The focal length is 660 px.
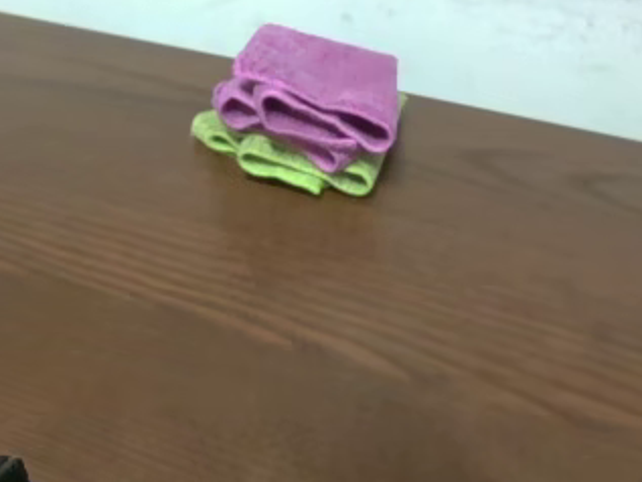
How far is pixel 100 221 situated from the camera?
412 mm

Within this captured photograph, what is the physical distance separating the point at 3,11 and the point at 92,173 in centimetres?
43.1

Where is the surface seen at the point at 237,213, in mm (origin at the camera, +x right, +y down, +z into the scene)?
(-54, -18, 432)

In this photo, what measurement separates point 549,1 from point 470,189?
0.216 m

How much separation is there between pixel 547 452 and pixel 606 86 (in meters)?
0.413

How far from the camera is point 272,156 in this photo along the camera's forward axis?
443mm

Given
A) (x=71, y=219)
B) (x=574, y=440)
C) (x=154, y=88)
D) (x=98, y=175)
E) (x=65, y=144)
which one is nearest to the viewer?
(x=574, y=440)

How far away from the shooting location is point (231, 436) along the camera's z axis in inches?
11.39

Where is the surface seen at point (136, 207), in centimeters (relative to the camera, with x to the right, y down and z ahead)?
(-11.9, -2.1, 42.8)

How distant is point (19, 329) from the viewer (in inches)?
13.05

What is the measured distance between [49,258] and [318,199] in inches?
6.94

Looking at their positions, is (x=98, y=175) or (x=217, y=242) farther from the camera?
(x=98, y=175)

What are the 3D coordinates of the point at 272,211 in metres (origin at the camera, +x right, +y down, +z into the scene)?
(-0.032, -0.019, 0.438)

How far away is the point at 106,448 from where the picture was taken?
0.279 m

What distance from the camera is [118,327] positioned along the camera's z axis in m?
0.339

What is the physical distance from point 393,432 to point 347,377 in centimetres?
3.8

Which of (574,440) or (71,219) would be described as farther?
(71,219)

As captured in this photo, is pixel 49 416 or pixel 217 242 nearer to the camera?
pixel 49 416

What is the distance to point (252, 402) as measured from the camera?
12.06 inches

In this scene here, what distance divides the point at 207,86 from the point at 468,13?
24.6 centimetres

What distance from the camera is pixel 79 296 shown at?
35.5cm

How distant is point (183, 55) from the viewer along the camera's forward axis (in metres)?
0.640

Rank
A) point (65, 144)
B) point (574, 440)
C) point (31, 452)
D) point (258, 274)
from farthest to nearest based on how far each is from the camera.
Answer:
point (65, 144), point (258, 274), point (574, 440), point (31, 452)
